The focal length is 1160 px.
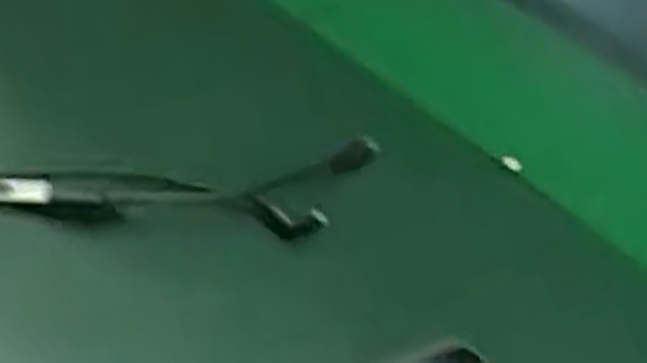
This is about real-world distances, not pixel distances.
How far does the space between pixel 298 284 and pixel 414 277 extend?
0.176 feet

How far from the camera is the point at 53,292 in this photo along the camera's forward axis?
1.726 feet

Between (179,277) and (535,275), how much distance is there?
0.162m

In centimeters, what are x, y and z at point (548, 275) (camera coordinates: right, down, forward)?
(10.1, 4.3, 52.9)

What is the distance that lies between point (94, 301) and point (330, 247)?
0.111 m

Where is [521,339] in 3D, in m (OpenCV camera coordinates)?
(0.089, 0.071, 0.524)

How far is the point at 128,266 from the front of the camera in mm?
524

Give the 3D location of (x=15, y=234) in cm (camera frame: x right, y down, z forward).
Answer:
(-13.8, 2.4, 51.6)

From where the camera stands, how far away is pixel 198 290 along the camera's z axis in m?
0.529

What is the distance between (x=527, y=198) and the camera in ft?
1.814

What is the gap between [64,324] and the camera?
53.0 cm

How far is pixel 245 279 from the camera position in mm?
528

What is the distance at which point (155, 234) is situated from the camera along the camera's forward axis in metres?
0.521

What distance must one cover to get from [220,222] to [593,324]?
0.171 metres

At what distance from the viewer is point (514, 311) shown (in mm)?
526

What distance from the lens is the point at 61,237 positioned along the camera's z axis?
52.2 cm

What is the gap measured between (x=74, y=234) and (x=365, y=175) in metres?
0.142

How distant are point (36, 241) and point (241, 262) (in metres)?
0.093
